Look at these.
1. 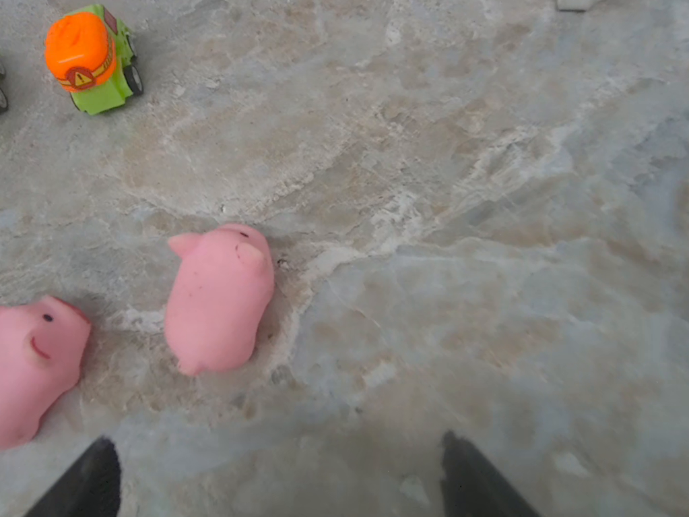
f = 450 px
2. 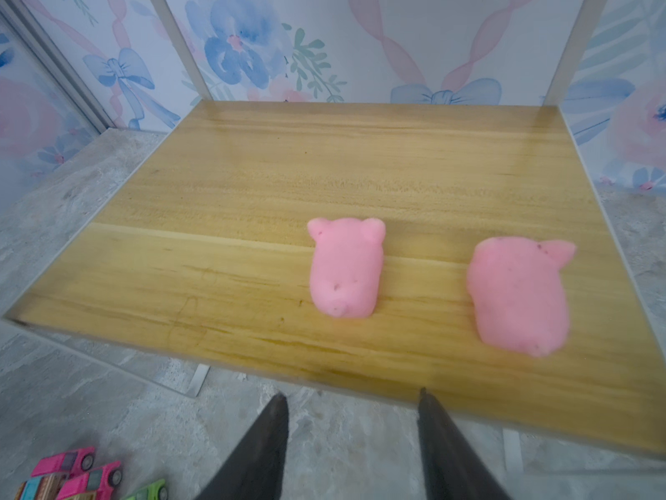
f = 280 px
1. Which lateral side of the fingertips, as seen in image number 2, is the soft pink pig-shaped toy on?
Right
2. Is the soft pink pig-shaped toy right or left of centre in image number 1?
Left
